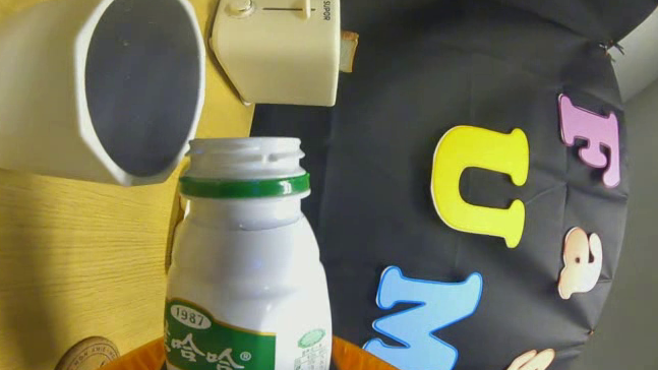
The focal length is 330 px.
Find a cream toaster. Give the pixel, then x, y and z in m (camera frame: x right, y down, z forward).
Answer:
[278, 47], at (-0.052, -0.191, 0.367)

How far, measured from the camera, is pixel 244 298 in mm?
79

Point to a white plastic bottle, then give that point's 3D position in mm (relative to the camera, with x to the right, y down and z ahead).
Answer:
(245, 307), at (-21, 36, 79)

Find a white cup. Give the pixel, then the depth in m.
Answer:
(72, 82), 0.065 m

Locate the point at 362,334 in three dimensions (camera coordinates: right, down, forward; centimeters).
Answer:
(9.8, 40.8, 73.0)

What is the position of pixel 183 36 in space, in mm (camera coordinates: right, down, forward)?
(-62, -80, 128)

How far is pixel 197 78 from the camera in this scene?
13.5 centimetres

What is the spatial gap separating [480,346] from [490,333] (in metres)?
0.047

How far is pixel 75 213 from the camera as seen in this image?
183 millimetres

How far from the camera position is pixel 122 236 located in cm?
25.0

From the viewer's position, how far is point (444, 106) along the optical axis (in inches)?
32.74

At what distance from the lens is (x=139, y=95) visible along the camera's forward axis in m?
0.130

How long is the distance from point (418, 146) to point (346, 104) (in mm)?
212

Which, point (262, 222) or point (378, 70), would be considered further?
point (378, 70)

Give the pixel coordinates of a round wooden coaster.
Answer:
[82, 361]

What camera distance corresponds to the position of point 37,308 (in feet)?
0.451

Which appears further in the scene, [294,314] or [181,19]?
[181,19]

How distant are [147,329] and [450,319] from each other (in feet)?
2.365

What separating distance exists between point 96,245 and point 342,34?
0.447 metres

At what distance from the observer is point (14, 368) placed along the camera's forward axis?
103 millimetres

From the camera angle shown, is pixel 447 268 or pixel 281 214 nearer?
pixel 281 214
